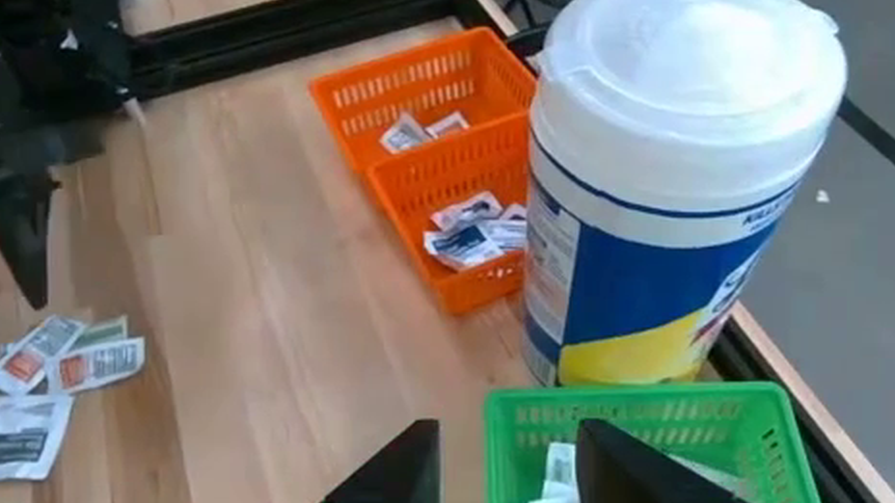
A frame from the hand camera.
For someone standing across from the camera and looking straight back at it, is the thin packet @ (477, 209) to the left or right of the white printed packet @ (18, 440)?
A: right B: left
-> B
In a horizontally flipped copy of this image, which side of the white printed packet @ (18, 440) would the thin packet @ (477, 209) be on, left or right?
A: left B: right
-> A
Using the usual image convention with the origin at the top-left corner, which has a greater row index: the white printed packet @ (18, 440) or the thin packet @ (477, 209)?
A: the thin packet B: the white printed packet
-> B
